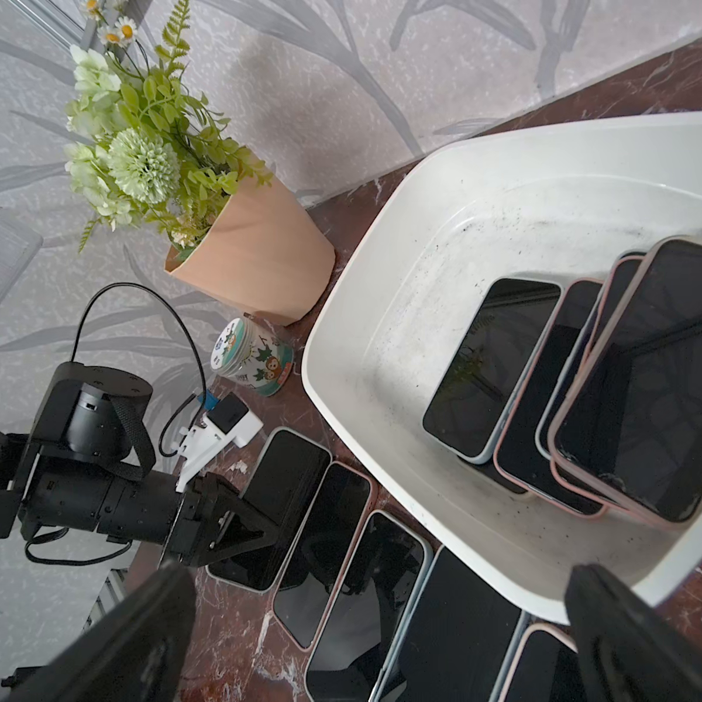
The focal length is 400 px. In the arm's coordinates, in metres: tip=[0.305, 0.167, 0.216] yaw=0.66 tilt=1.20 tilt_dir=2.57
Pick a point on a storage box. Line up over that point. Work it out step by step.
Storage box: pixel (439, 244)
Where the gripper would land: (620, 623)
Offset right in the picture ≈ -0.081 m
Offset up in the picture ≈ 0.353 m
Picture right, in the arm's axes = (cos(yaw), sin(yaw)) = (cos(0.66), sin(0.66)) = (0.790, 0.613)
Picture up, in the arm's axes = (-sin(yaw), cos(yaw)) = (-0.613, 0.790)
Move = offset right * picture right + offset up * picture up = -0.081 * (0.790, 0.613) + 0.353 * (-0.613, 0.790) = (-0.280, 0.229) m
Target = tip + move = (0.305, 0.167) + (-0.280, 0.229) = (0.025, 0.396) m
Distance to move = sqrt((-0.280)^2 + 0.229^2) = 0.362 m
Lined up already (within 0.02 m)? 0.362 >= 0.02, so no
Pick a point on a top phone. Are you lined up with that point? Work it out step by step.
Top phone: pixel (682, 377)
Where the gripper would land: (620, 623)
Offset right in the picture ≈ 0.075 m
Offset up in the picture ≈ 0.106 m
Picture right, in the arm's axes = (cos(yaw), sin(yaw)) = (cos(0.66), sin(0.66)) = (0.790, 0.613)
Picture up, in the arm's axes = (-sin(yaw), cos(yaw)) = (-0.613, 0.790)
Move = offset right * picture right + offset up * picture up = 0.075 * (0.790, 0.613) + 0.106 * (-0.613, 0.790) = (-0.006, 0.130) m
Target = tip + move = (0.305, 0.167) + (-0.006, 0.130) = (0.299, 0.297) m
Distance to move = sqrt((-0.006)^2 + 0.130^2) = 0.130 m
Lined up (within 0.02 m)? 0.130 >= 0.02, so no
